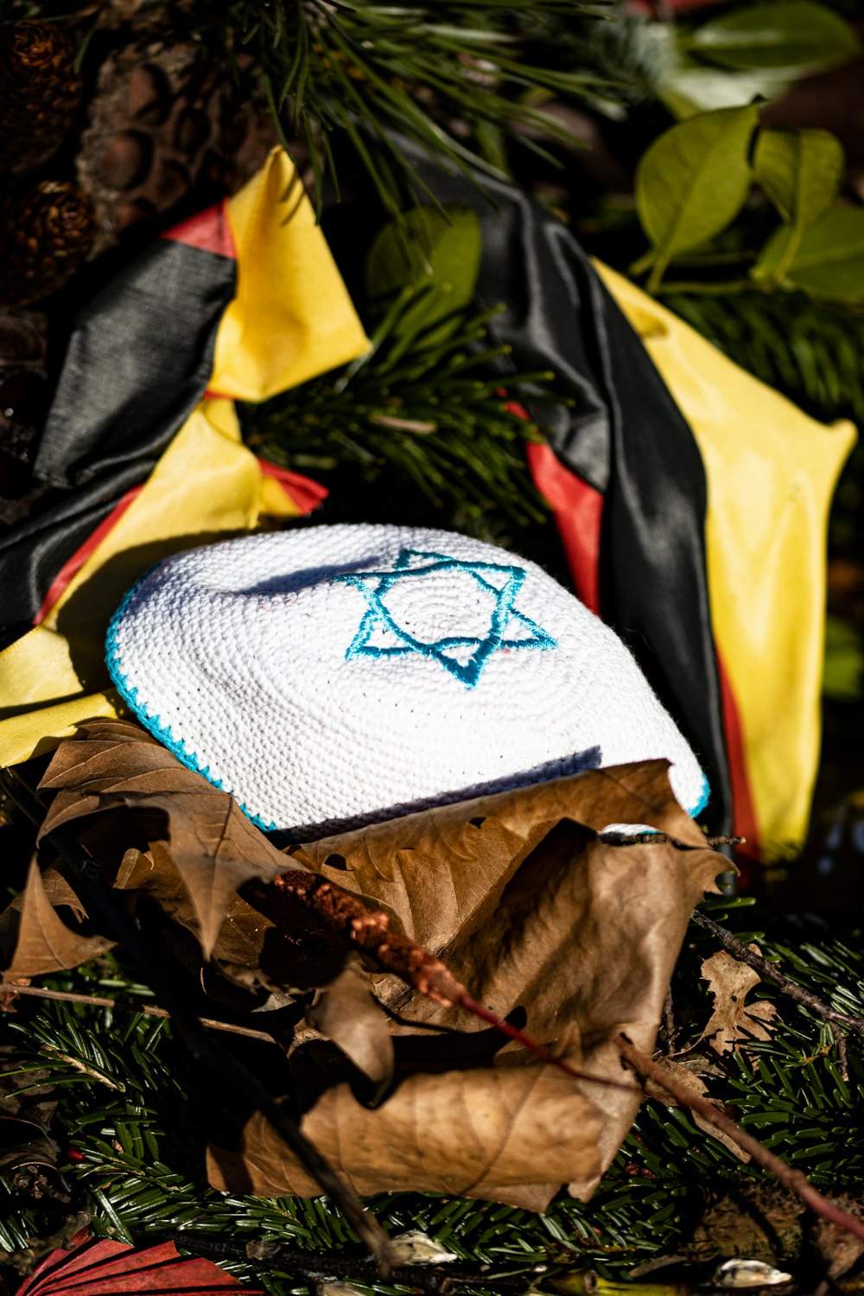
Input: Which is closer to the camera if you compare the pine cone at (163,137) and the white crocheted kippah? Format: JSON
Output: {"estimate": "white crocheted kippah"}
Input: Which is closer to the camera if you compare the surface at (204,467) and the surface at (727,563)? Format: JSON
Output: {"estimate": "surface at (204,467)"}
Input: Which is closer to the camera if you compare the surface at (478,620) and the surface at (708,199)? Format: JSON
Output: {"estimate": "surface at (478,620)"}
Input: The white crocheted kippah at (378,676) from the pine cone at (163,137), distance, in centimeters? Format: JSON
Output: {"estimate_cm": 21.3}
Input: Can you estimate how far the surface at (727,563) is from the surface at (708,199), in centimeters? Format: JSON
Output: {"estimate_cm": 13.5}
Input: Judging from the image, how far is the surface at (204,467) from the surface at (478,620), in centimeters? Format: JSON
Output: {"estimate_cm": 12.6}
